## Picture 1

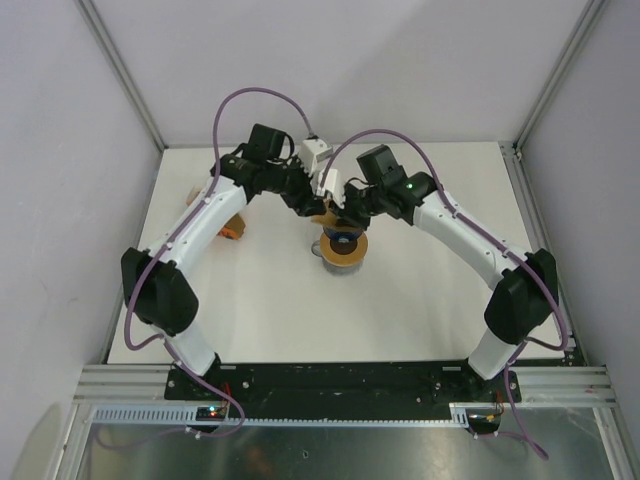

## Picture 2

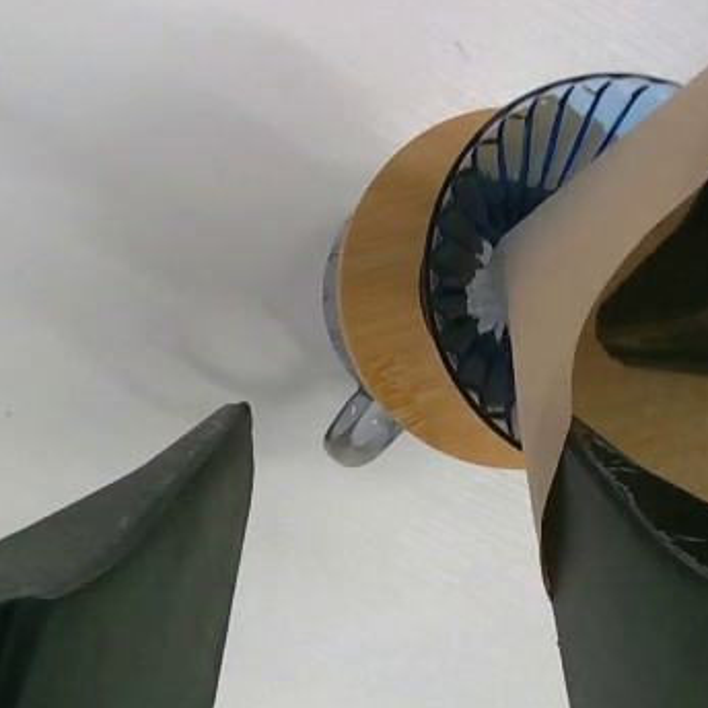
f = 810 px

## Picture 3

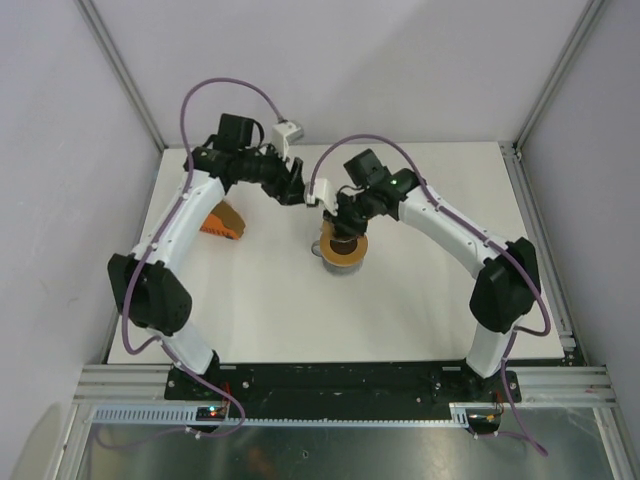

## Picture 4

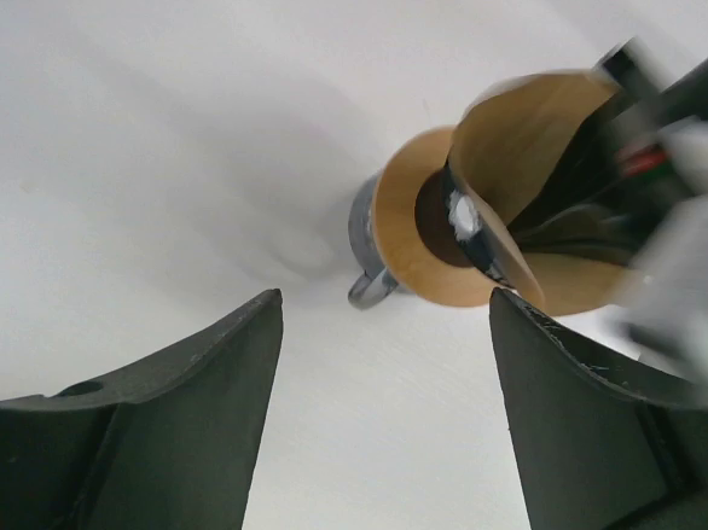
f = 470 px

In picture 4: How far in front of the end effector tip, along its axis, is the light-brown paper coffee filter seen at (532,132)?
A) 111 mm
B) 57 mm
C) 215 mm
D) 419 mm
A
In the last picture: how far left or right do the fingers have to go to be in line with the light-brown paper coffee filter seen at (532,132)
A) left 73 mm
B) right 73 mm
B
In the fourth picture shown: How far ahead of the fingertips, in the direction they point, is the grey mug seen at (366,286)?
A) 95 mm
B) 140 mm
B
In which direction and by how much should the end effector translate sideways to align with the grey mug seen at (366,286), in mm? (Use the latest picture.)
Left 17 mm.
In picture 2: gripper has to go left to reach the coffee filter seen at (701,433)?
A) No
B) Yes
A
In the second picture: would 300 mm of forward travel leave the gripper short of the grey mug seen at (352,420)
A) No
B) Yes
A
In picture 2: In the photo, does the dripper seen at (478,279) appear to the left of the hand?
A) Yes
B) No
B
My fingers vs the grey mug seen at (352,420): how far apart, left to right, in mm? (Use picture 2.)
Left 19 mm.
